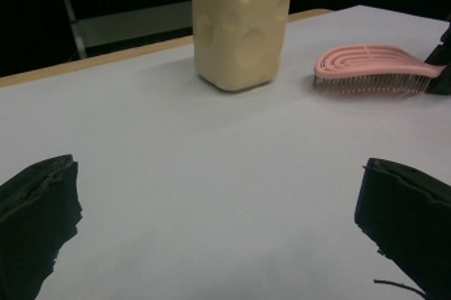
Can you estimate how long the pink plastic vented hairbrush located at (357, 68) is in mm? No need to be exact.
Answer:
Roughly 128 mm at its longest.
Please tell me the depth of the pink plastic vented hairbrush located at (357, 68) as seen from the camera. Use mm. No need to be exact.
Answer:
287 mm or so.
